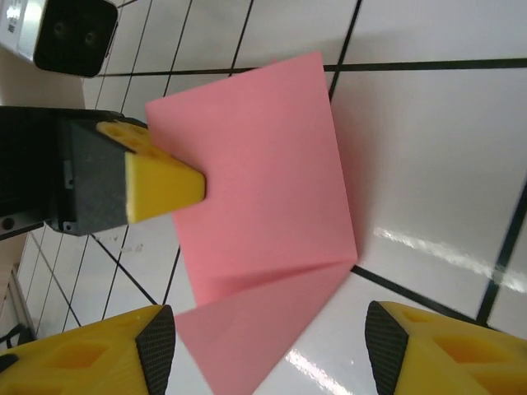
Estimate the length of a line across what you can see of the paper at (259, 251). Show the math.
Physical size ~ 14.9 cm
Opposite edges: (228, 78), (279, 360)
Size in pixels = sqrt((279 - 228)**2 + (360 - 78)**2) = 287 px
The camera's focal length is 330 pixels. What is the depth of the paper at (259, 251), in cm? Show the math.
Distance from the camera = focal length * physical size / size in pixels = 330 * 14.9 / 287 = 17.1 cm
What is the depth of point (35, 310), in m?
0.51
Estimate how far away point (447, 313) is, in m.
0.13
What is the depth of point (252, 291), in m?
0.17
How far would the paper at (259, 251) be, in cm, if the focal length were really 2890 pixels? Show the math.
Distance from the camera = focal length * physical size / size in pixels = 2890 * 14.9 / 287 = 150.0 cm
